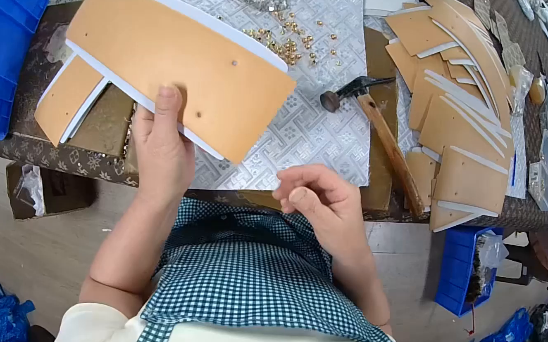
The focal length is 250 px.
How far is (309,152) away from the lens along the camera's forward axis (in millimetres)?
356

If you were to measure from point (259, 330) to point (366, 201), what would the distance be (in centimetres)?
25.9

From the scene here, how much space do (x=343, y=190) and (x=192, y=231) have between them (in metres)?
0.32

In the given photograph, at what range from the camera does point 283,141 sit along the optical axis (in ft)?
1.15

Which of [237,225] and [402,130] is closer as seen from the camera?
[402,130]

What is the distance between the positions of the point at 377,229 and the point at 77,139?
4.129 feet

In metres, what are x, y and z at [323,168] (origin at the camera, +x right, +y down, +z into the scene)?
(0.053, -0.002, 0.267)

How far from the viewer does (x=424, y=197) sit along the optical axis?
402 mm

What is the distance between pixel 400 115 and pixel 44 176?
124.6cm

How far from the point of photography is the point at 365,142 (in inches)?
14.53

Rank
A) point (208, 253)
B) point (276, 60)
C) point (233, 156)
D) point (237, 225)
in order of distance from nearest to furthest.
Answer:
point (276, 60)
point (233, 156)
point (208, 253)
point (237, 225)

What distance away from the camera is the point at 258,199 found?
35.7 centimetres

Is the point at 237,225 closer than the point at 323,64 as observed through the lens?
No

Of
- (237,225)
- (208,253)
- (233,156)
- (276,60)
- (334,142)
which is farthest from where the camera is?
(237,225)

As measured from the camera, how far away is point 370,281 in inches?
11.59

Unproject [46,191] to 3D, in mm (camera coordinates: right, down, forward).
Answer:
(-929, 102, 729)

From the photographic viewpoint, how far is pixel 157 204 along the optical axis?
0.24 m

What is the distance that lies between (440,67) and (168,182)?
0.50 metres

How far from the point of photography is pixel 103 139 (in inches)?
12.53

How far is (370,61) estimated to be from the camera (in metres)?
0.38

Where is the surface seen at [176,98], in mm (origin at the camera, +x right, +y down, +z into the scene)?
(-86, -64, 205)

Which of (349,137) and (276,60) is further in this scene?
(349,137)

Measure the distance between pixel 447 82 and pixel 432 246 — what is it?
1231 mm
